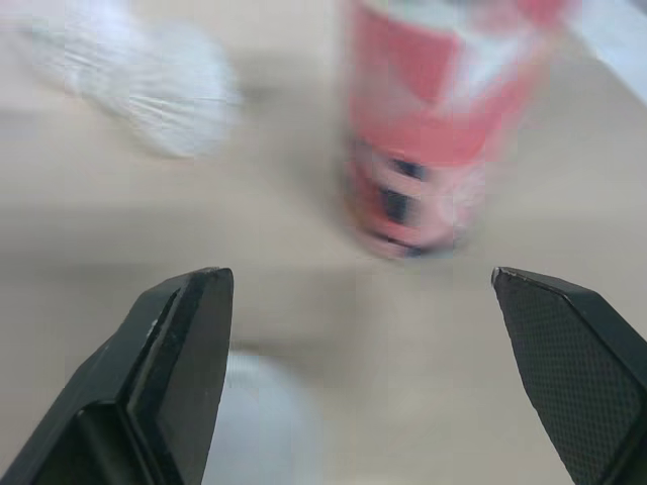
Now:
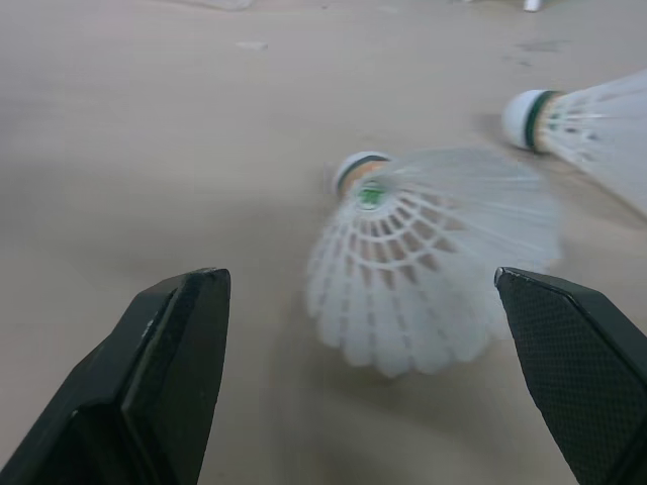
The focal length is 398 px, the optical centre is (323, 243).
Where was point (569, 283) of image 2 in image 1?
on the gripper
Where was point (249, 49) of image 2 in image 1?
out of view
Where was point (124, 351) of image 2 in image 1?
on the gripper
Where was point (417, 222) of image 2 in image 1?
out of view
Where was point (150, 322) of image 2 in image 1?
on the gripper
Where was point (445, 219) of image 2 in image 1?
out of view
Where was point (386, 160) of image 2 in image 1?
out of view
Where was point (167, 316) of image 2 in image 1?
on the gripper
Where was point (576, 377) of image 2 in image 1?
on the gripper
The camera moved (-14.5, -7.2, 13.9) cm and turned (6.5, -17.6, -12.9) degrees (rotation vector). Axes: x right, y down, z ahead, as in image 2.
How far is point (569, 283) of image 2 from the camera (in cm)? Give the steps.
In image 1: it moves with the camera, so can't triangulate
Depth by eye ~ 8.1 cm
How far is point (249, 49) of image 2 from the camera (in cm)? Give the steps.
In image 1: out of view, so can't triangulate
Depth by eye ~ 31.4 cm
